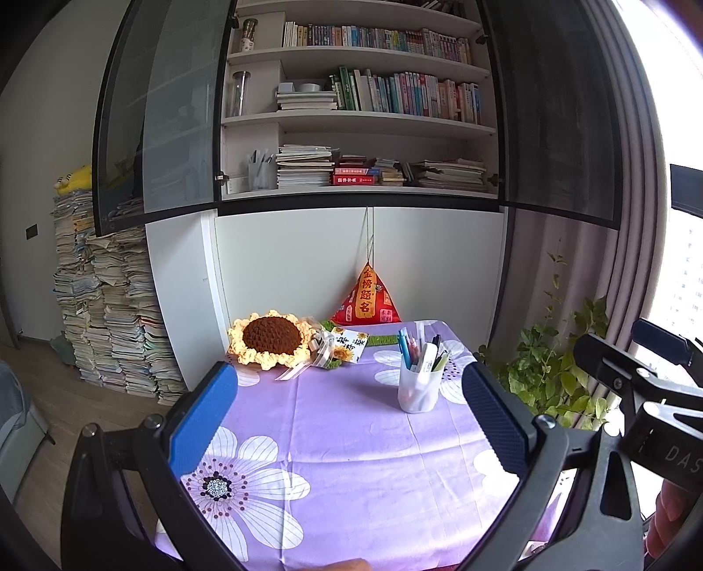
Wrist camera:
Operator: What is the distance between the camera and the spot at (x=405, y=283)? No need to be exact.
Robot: Roughly 93 cm
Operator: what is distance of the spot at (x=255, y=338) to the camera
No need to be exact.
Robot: Roughly 54 cm
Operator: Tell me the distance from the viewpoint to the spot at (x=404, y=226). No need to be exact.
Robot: Roughly 86 cm
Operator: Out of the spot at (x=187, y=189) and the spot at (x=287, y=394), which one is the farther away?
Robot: The spot at (x=187, y=189)
